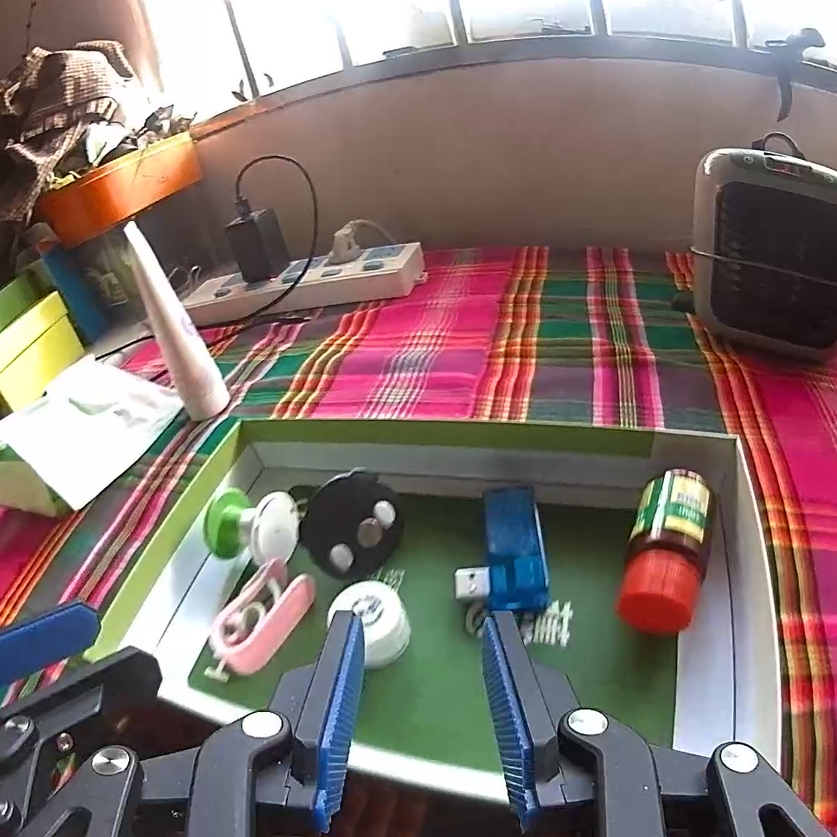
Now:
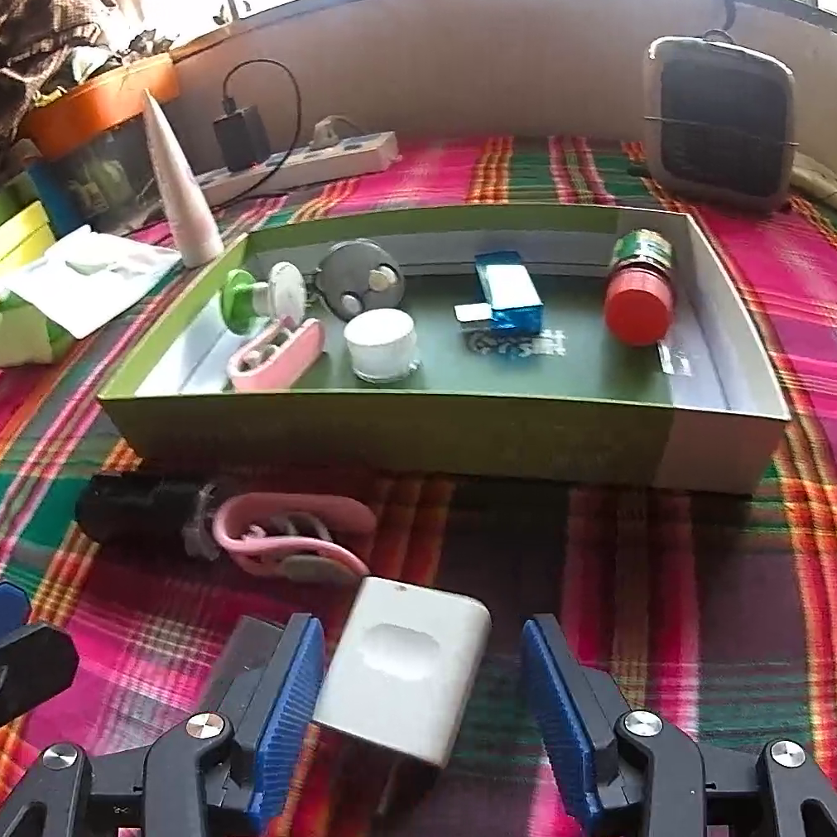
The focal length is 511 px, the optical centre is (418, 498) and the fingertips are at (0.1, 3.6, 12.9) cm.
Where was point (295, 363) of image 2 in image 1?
[279, 633]
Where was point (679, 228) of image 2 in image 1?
[722, 455]
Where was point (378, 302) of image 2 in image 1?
[371, 557]
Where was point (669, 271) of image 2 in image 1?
[699, 541]
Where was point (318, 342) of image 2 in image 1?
[305, 599]
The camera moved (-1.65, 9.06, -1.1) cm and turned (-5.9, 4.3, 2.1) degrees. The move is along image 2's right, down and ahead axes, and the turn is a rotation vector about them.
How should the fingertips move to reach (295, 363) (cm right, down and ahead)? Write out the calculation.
In image 1: (279, 633)
Lens distortion: small
Corrected for the turn = (279, 633) rotated by (5.9, -4.3, -2.1) degrees = (245, 586)
Shift in y = 586 - 363 = 223 px
Pixels from centre = 586 - 498 = 88 px
Depth = (focal length * move down - pixels from centre * move ahead) / shift = (511 * 9.06 - 88 * (-1.1)) / 223 = (4629.66 - (-96.8)) / 223 = 4726.46 / 223 = 21.2 cm
Right of the camera: about -5.3 cm
Down from the camera: about -5.9 cm
Offset = (right, down, depth) - fingertips = (-5.3, -5.9, 21.2) - (0.1, 3.6, 12.9) = (-5.4, -9.5, 8.3) cm
Between the fingers? no
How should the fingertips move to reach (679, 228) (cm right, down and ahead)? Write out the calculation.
In image 1: (722, 455)
Lens distortion: too large to triangulate
Depth by eye: about 20.1 cm
Right of the camera: about 12.8 cm
Down from the camera: about -13.2 cm
Offset = (right, down, depth) - fingertips = (12.8, -13.2, 20.1) - (0.1, 3.6, 12.9) = (12.7, -16.8, 7.2) cm
Between the fingers? no
